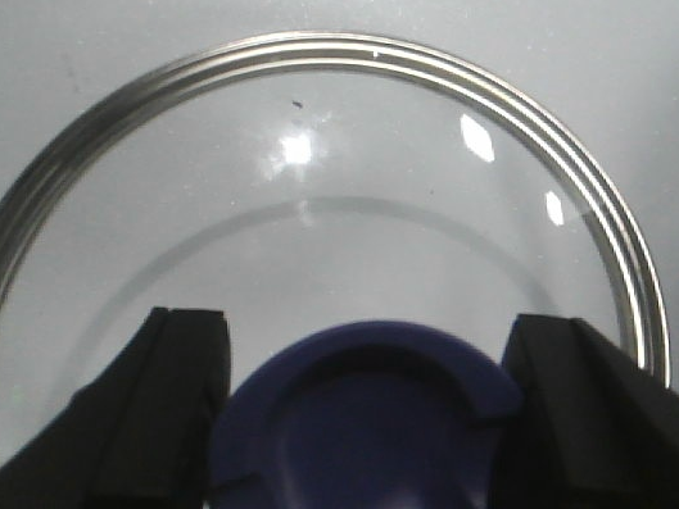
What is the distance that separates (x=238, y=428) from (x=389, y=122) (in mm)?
129

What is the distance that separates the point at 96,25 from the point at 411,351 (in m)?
0.156

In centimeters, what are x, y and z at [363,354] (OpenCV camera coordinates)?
(0.4, 1.5, 9.9)

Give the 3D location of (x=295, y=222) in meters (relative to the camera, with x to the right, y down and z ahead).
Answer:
(-0.014, -0.010, 0.199)

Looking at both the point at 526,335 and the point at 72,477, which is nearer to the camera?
the point at 72,477

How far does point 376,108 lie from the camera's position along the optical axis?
0.199 m

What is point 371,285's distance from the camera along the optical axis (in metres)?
0.201

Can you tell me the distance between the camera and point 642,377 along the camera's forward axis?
0.289 ft

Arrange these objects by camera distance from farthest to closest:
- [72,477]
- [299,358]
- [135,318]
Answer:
1. [135,318]
2. [299,358]
3. [72,477]

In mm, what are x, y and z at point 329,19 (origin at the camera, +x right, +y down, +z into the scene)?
(-3, -76, 199)

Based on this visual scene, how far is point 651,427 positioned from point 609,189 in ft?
0.347

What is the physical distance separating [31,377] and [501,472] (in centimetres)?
15.1

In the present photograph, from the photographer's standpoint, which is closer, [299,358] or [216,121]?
[299,358]

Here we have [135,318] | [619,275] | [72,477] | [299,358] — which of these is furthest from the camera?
[135,318]

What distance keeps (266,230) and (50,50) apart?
8.6 centimetres

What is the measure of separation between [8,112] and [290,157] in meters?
0.086

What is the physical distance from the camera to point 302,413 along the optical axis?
3.90 inches

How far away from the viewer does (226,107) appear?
0.644 feet

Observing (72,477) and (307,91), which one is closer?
(72,477)

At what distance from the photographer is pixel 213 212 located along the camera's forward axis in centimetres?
19.7

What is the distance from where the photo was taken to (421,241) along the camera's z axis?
0.660ft

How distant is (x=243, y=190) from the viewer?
0.198 metres

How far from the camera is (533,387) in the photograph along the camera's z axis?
0.306 ft
